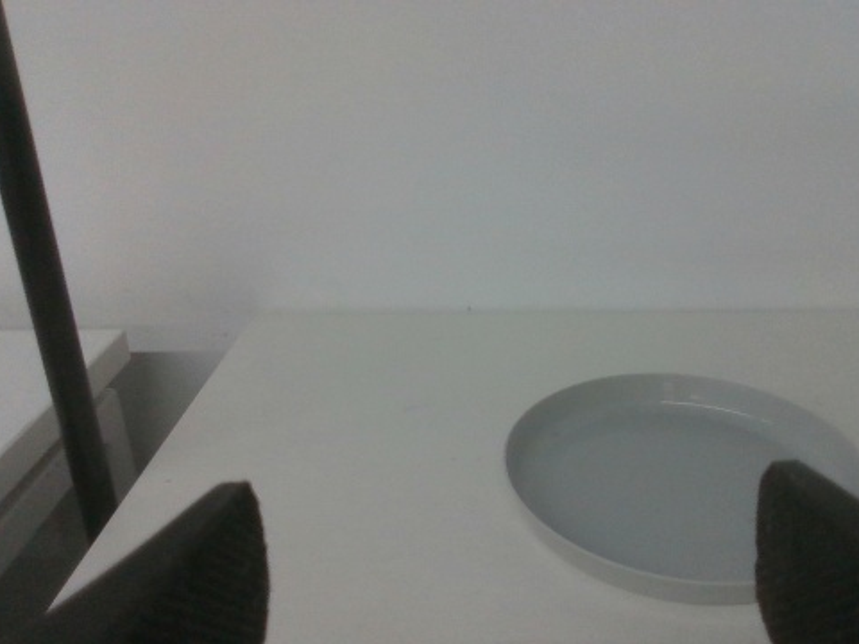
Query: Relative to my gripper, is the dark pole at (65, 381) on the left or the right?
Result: left
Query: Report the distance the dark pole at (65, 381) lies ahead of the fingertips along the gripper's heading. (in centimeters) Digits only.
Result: 28.3
